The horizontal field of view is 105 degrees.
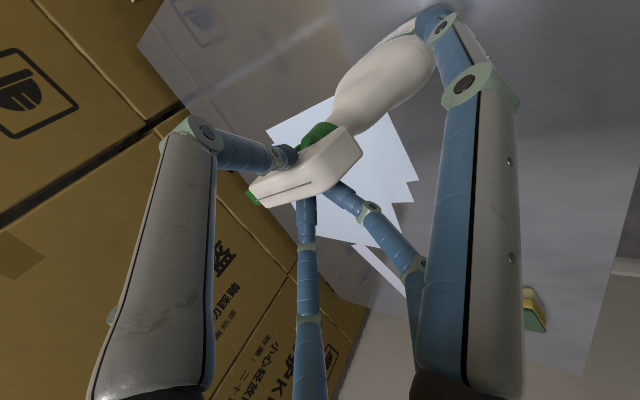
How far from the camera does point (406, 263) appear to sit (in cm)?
12.3

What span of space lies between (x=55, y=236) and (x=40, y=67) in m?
0.351

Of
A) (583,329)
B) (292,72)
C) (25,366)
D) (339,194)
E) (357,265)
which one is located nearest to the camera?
(339,194)

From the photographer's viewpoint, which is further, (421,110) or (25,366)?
(25,366)

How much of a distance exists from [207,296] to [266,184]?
5.17 inches

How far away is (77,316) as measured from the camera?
54.7 cm

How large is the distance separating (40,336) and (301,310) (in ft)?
2.317

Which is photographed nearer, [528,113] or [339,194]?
[339,194]

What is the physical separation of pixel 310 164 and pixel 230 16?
427 millimetres

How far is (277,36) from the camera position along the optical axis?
1.323ft

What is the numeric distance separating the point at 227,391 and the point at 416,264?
987 millimetres

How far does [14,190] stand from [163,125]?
314 mm

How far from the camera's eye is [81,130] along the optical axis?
0.551 metres

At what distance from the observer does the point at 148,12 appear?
0.644 metres

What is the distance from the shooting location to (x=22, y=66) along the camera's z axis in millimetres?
488

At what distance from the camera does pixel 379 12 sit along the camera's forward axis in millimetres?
313

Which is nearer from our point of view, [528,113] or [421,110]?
[528,113]

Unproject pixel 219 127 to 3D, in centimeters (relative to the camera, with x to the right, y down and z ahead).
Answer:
(-27.4, -19.8, 67.1)

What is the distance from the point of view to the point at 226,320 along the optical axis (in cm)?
81.0

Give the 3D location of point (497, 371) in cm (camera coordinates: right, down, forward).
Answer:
(2.4, 2.4, 3.4)

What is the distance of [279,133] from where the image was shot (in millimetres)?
569

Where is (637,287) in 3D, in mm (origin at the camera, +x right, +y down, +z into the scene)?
(1421, 392, 1101)

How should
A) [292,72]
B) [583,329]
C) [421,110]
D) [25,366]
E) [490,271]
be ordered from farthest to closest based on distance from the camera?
[583,329]
[25,366]
[292,72]
[421,110]
[490,271]
